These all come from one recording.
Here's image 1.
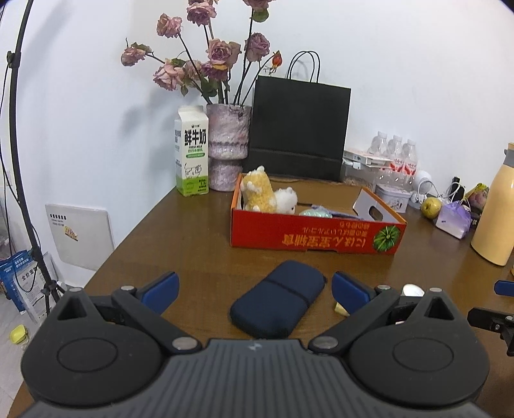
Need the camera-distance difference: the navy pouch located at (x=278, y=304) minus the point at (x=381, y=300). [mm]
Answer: By about 173 mm.
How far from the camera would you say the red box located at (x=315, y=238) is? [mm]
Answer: 397 mm from the camera.
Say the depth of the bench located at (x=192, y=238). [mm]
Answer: Roughly 422 mm.
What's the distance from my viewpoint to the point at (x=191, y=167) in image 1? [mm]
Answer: The point at (x=191, y=167) in image 1 sits about 585 mm away.
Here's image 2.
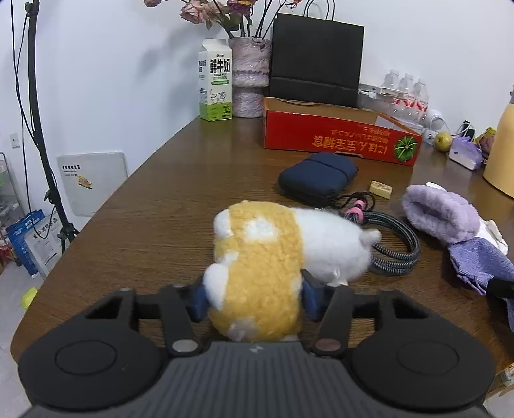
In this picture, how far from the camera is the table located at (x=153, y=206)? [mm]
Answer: The depth is 262 mm.
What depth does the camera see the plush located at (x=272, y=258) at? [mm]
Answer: 129 mm or so.
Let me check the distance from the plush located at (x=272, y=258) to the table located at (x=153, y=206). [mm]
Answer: Looks like 186 mm.
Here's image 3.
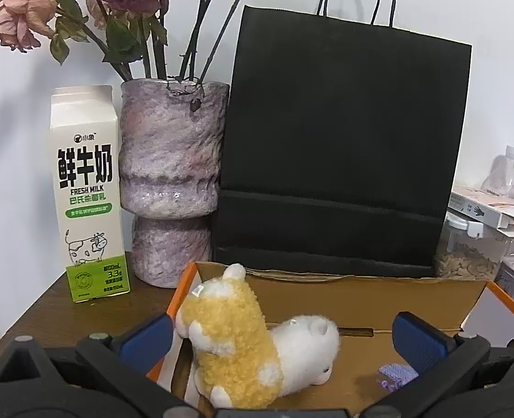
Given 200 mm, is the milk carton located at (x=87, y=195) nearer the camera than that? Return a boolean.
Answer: False
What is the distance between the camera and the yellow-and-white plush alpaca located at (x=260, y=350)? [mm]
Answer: 220 mm from the camera.
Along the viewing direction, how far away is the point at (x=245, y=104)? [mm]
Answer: The point at (x=245, y=104) sits about 339 mm away.
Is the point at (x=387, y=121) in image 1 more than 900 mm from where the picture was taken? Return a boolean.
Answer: False
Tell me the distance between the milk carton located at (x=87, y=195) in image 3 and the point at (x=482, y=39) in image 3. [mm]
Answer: approx 560 mm
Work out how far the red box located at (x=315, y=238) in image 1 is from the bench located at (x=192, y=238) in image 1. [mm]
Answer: Just about 215 mm.
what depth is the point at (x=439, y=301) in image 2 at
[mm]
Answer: It's 158 mm away.
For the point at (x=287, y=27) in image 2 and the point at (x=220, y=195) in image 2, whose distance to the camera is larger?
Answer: The point at (x=287, y=27) in image 2 is the more distant one.
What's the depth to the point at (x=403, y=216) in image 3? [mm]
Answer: Estimated at 355 mm.
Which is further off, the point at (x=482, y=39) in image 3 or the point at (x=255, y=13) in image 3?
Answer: The more distant is the point at (x=482, y=39) in image 3.
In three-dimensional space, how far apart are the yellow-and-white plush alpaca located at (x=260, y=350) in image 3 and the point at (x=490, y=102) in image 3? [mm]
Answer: The distance is about 470 mm.
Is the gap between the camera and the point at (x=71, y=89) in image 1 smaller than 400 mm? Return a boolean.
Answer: False
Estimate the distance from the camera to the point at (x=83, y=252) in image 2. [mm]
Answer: Its depth is about 190 mm.
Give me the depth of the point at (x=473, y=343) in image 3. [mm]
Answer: Around 82 mm.
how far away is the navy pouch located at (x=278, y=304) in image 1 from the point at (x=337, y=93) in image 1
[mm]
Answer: Around 535 mm, point to point.
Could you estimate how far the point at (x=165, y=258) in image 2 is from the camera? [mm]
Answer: Its depth is about 197 mm.
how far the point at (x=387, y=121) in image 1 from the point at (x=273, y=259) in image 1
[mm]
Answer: Looks like 620 mm.
